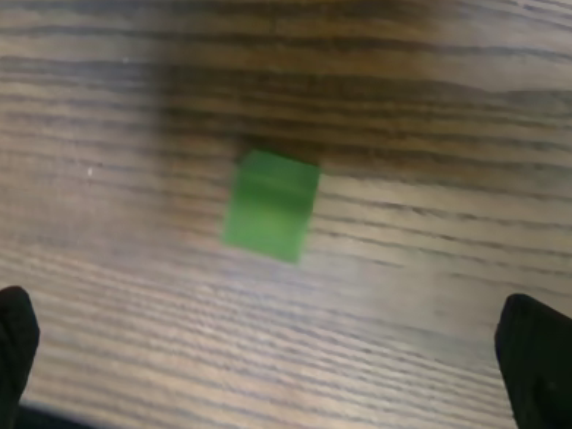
Input: I need the width of the green cube at (272, 207). In mm, please. No need to be exact.
Output: Best guess: 25 millimetres.
Input: How far away from the viewer does the green cube at (272, 207) sit in mm? No need to be exact.
Output: 146 millimetres.
Input: How long would a straight line from the green cube at (272, 207) to the table at (530, 76) be in mm? No need to be exact.
Output: Straight line: 90 millimetres.
Input: What distance separates the table at (530, 76) from the camera in mm? No need to be exact.
Output: Looks like 149 millimetres.
